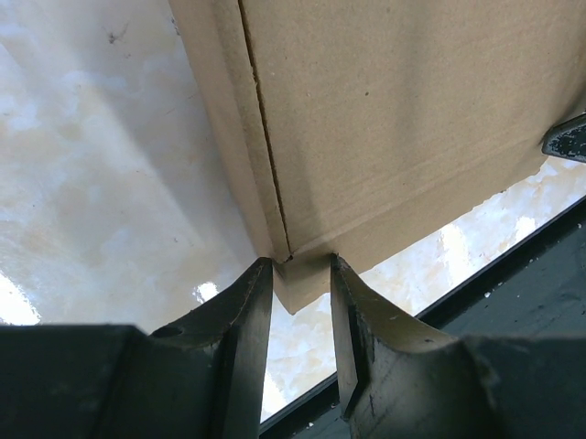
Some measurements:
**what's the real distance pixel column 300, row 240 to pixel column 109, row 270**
About 8.3 cm apart.

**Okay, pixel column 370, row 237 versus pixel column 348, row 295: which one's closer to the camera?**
That's pixel column 348, row 295.

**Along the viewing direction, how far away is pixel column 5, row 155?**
That's 12.7 cm.

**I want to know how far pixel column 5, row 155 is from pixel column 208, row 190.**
About 7.3 cm.

